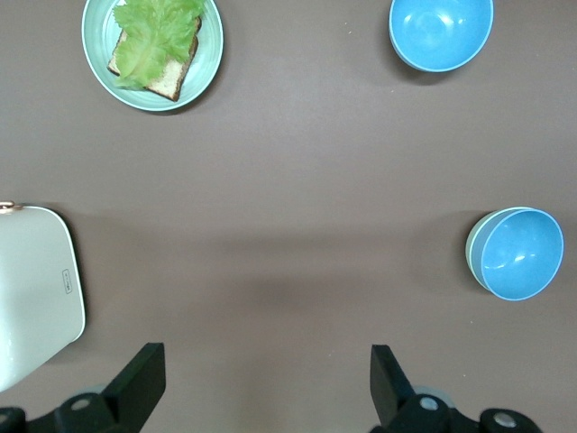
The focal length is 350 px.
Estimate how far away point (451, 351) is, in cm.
58.5
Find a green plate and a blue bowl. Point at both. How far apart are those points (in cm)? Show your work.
Green plate: at (101, 31), depth ≈ 49.9 cm
Blue bowl: at (437, 35), depth ≈ 49.5 cm
Offset in the image plane ≈ 48.3 cm
Depth offset = 49.9 - 49.5 = 0.4 cm
Straight-line distance = sqrt(offset in the image plane^2 + depth offset^2) = sqrt(48.3^2 + 0.4^2) = 48.3 cm
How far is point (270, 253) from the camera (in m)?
0.56
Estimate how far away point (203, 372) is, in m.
0.60
